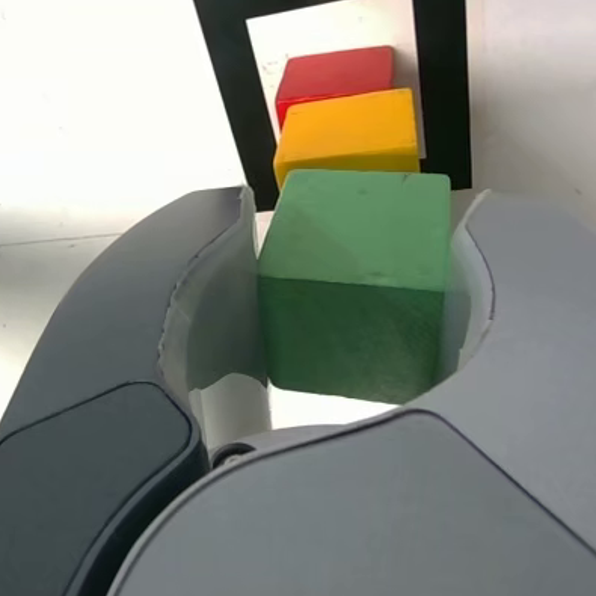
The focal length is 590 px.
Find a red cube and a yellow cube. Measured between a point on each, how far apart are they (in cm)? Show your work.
Red cube: pixel (316, 77), depth ≈ 21.1 cm
Yellow cube: pixel (362, 133), depth ≈ 16.7 cm
Offset in the image plane ≈ 3.0 cm
Depth offset = 21.1 − 16.7 = 4.4 cm
Total distance = √(offset in the image plane² + depth offset²) = √(3.0² + 4.4²) = 5.3 cm
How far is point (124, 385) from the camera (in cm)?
7.5
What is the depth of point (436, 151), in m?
0.246
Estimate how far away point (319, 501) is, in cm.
5.6
